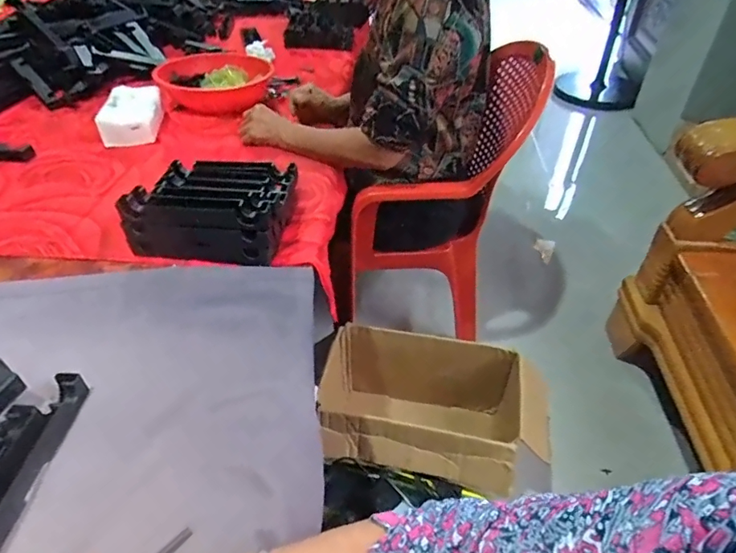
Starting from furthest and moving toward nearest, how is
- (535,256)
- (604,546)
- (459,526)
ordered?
(535,256), (459,526), (604,546)

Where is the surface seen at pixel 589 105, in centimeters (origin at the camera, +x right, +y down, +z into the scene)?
(116.5, -89.9, 257.5)

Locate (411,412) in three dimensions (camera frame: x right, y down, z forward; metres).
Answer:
(0.098, 0.305, 1.095)

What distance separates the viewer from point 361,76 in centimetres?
83.7

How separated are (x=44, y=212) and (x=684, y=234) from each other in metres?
1.389

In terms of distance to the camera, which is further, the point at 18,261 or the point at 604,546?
the point at 18,261

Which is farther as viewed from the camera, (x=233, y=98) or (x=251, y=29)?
(x=251, y=29)

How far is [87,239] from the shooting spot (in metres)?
0.707

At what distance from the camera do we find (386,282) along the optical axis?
4.091 ft

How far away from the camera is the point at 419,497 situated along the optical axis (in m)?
0.834

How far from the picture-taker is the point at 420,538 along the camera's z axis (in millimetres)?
365

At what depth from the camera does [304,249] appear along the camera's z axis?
69.2cm

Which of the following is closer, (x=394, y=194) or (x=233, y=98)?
(x=394, y=194)

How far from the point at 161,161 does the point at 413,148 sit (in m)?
0.456

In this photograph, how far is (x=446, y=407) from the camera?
1085mm

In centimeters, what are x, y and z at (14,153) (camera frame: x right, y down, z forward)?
(-65.0, -22.5, 90.0)

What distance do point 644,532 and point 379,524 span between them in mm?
211

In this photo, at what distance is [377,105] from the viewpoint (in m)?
0.768

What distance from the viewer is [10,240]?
70.2 centimetres

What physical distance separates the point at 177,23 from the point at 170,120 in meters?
0.503

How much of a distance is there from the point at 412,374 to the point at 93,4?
130.5 centimetres

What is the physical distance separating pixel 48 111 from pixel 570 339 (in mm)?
1368

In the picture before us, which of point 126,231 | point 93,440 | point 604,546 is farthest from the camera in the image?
point 126,231
